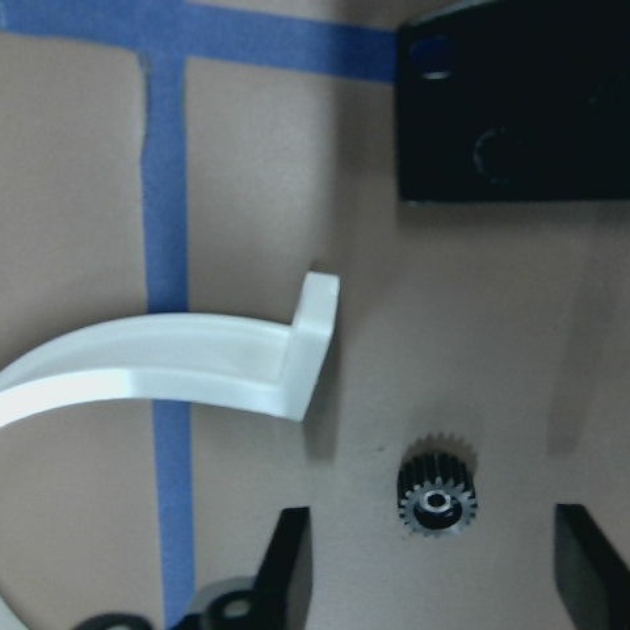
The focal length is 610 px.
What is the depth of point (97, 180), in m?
0.13
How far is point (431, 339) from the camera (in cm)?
15.2
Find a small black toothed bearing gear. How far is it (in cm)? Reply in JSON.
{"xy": [437, 499], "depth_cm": 16.5}
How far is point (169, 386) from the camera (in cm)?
12.9
